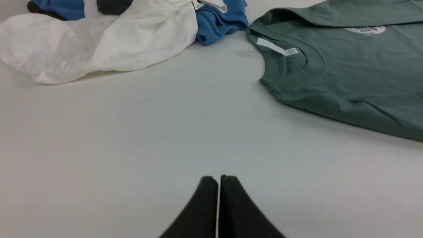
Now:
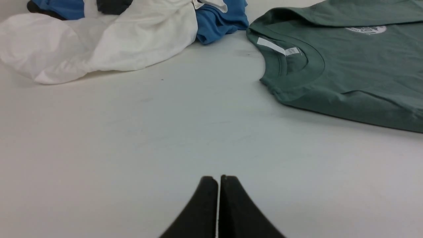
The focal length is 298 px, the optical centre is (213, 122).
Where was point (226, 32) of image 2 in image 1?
[225, 32]
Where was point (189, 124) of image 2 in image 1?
[189, 124]
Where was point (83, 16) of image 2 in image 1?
[83, 16]
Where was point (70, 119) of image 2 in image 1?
[71, 119]
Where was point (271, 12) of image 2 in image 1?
[270, 12]
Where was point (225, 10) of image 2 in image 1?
[225, 11]
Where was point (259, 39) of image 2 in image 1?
[259, 39]
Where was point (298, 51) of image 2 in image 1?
[297, 52]
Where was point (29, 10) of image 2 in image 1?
[29, 11]
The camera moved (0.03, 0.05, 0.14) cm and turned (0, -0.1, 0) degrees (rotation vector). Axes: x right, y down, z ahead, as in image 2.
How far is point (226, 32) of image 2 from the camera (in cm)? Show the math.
Same point in image 1: (225, 32)
Lens distortion: small
With the camera's turn undone = (225, 32) rotated by (0, 0.1, 0) degrees = (226, 32)
Parallax in x = 226 - 226 = 0 px, too small to triangulate
Estimated depth ≈ 48.6 cm
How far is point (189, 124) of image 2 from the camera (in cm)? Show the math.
Same point in image 1: (189, 124)
Lens distortion: small
With the camera's turn undone = (189, 124) rotated by (0, 0.1, 0) degrees = (190, 124)
Parallax in x = 190 - 189 = 1 px, too small to triangulate
Estimated depth ≈ 33.5 cm
